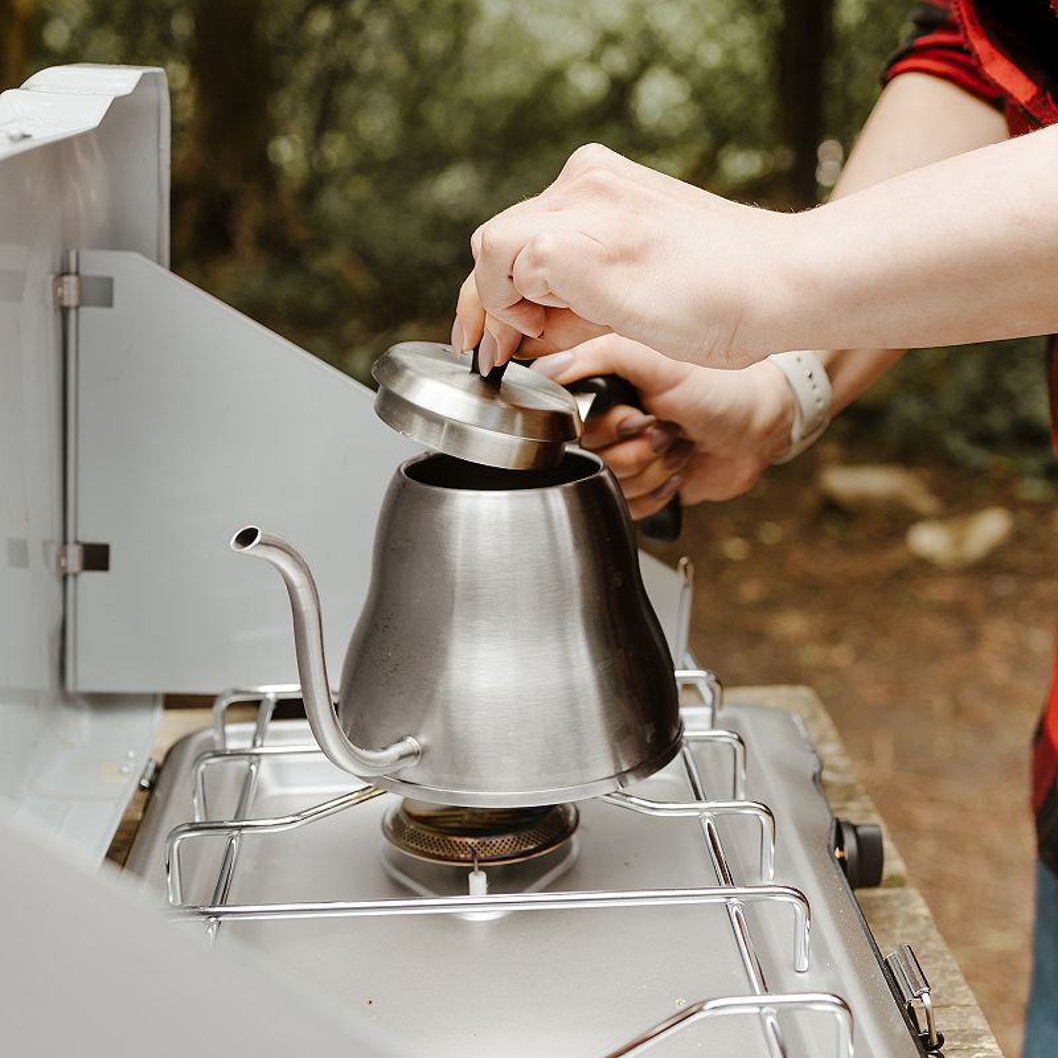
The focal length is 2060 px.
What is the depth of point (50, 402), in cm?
99.8
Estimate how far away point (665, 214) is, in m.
0.818
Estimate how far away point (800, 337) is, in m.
0.814
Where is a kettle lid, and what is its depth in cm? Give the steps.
Position in the image: (475, 407)
Edges: (372, 373), (578, 437)
Size in the image = sqrt((578 - 372)^2 + (437 - 373)^2) = 216 px
Physical size: about 8.8 cm
Depth = focal length * physical size / size in the image = 2060 * 8.8 / 216 = 83.9 cm
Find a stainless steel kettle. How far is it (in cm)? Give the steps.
Position in the image: (493, 639)
Edges: (232, 544), (672, 687)
Size in the image = sqrt((672 - 232)^2 + (687 - 544)^2) = 463 px
Physical size: about 18.9 cm
Depth = focal length * physical size / size in the image = 2060 * 18.9 / 463 = 84.1 cm
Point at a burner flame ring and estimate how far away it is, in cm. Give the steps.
Position in the image: (478, 832)
Edges: (382, 832), (575, 829)
Size in the image = sqrt((575 - 382)^2 + (832 - 829)^2) = 193 px
Physical size: about 8.5 cm
Depth = focal length * physical size / size in the image = 2060 * 8.5 / 193 = 90.7 cm
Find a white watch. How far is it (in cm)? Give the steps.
Position in the image: (804, 400)
Edges: (804, 352), (804, 448)
Size in the image = 448 - 352 = 96 px
Physical size: about 5.3 cm
Depth = focal length * physical size / size in the image = 2060 * 5.3 / 96 = 113.7 cm
